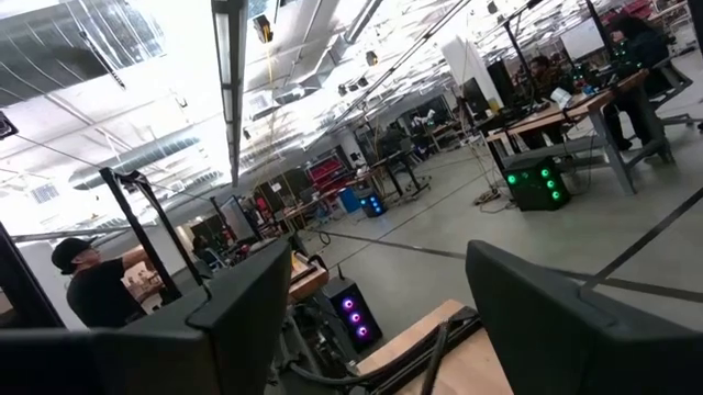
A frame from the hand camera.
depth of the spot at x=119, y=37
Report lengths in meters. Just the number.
2.234
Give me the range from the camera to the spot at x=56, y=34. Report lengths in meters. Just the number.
2.023
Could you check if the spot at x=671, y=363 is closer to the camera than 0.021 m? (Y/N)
N
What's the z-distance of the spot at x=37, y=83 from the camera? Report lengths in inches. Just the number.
88.0
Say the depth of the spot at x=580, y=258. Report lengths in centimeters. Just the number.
233.3
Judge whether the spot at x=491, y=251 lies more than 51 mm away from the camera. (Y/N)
Y
